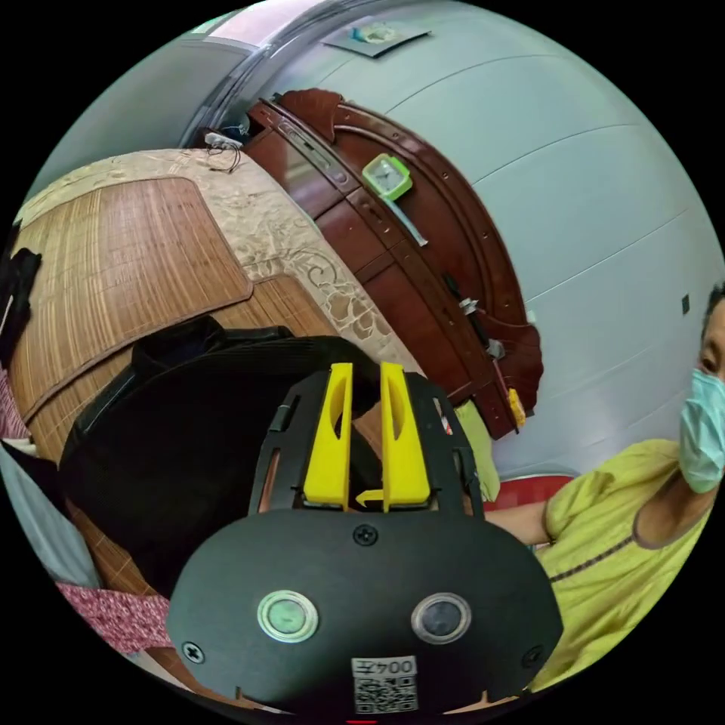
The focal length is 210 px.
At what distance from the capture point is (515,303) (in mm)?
688

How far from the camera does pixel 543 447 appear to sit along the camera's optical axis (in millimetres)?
944

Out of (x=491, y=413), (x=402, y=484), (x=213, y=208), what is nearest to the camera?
(x=402, y=484)

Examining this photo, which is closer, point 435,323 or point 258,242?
point 258,242

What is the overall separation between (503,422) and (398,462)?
0.941 metres

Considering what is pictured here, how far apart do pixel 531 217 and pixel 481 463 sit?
3.193 feet

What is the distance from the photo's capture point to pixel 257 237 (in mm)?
511

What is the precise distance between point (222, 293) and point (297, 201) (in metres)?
0.522

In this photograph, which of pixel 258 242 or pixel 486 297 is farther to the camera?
pixel 486 297

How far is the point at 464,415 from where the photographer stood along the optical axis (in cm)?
74.2

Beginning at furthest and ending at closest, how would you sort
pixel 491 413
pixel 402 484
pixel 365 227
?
pixel 491 413
pixel 365 227
pixel 402 484

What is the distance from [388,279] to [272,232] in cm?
41.1

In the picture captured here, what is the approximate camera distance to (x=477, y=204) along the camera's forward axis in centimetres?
58.2

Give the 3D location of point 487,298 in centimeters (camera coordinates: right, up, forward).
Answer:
(46.4, 27.0, 71.3)

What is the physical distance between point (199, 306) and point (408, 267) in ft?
1.986

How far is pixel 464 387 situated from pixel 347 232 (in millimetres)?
700

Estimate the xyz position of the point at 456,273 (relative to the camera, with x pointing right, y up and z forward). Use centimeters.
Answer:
(33.6, 35.6, 70.8)

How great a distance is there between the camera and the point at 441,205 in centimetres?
62.1

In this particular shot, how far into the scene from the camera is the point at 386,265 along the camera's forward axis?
2.162ft

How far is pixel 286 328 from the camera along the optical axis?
0.454 metres

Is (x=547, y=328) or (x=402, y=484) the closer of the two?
(x=402, y=484)

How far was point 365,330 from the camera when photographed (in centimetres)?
65.8

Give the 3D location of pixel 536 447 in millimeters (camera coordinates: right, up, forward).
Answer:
(1008, -463, 968)
